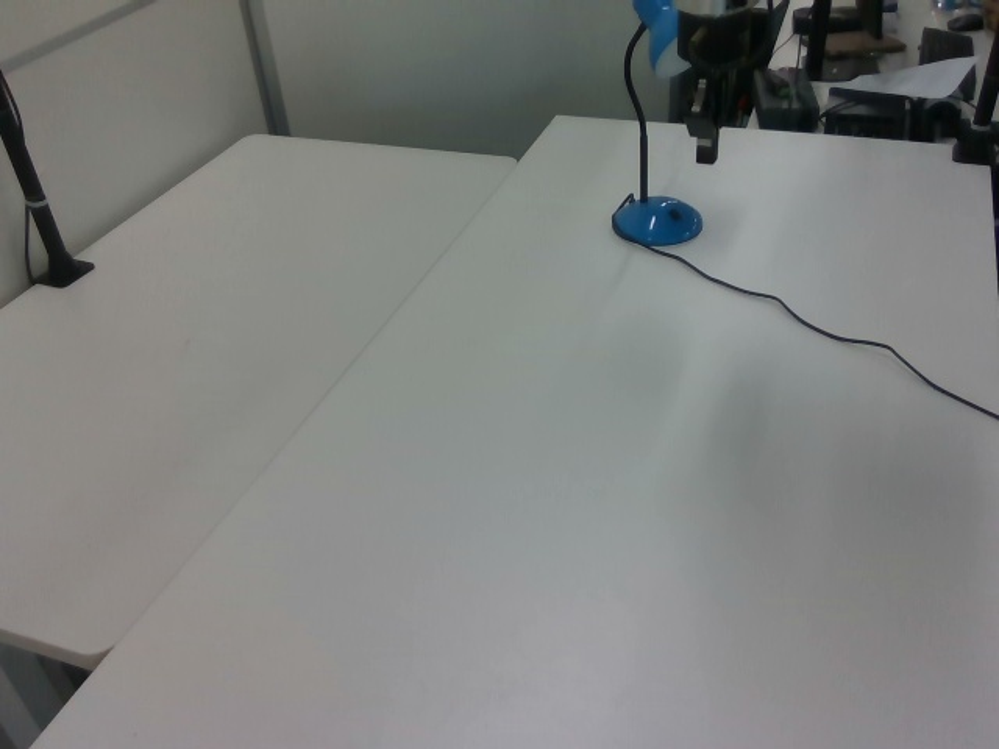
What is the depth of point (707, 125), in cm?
102.1
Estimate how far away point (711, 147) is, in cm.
107.9
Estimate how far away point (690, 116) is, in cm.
101.4
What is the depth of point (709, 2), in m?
0.94
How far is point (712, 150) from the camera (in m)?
1.08
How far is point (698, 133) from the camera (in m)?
1.05
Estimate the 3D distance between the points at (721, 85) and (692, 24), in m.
0.08
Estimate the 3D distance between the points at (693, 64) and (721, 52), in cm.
3.2
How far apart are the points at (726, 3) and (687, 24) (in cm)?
4.8
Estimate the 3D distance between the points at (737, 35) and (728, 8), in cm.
3.6
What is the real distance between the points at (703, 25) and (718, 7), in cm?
3.1
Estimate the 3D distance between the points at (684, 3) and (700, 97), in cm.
9.6
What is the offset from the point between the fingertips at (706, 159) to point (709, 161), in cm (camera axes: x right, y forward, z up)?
0.0, -1.6, -0.5
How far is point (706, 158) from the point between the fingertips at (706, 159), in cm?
1.9
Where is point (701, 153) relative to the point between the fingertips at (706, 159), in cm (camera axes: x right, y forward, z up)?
-1.0, -1.9, 0.3
